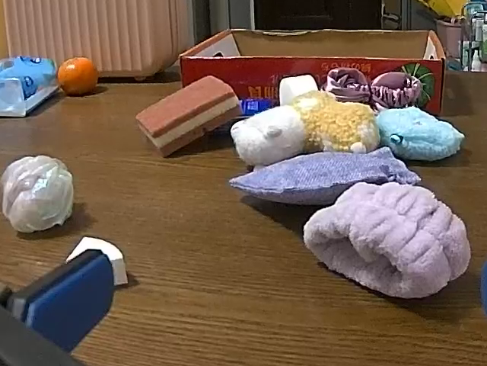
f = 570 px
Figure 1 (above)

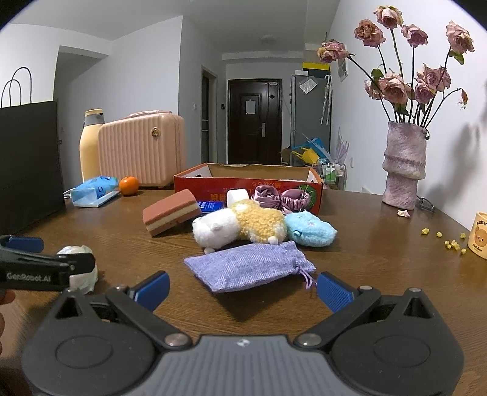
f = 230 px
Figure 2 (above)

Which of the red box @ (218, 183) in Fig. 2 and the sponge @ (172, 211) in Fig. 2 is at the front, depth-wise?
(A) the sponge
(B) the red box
(A) the sponge
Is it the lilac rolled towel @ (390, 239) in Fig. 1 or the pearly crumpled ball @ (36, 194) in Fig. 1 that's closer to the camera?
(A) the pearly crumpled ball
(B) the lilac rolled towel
(B) the lilac rolled towel
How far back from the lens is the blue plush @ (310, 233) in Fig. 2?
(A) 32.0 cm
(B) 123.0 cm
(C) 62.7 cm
(A) 32.0 cm
